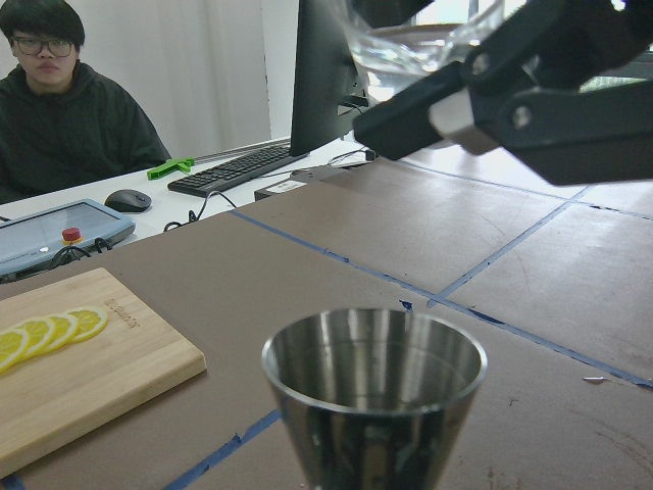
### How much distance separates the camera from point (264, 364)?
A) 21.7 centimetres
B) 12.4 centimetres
B)

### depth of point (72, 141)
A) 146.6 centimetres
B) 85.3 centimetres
A)

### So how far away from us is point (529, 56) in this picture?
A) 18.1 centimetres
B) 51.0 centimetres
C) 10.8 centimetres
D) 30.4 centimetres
C)

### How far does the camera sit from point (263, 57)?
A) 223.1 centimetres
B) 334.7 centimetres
A)

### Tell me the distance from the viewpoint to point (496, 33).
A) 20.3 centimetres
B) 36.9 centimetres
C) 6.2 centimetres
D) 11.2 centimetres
D)

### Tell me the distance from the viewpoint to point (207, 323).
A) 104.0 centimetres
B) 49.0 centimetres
B)

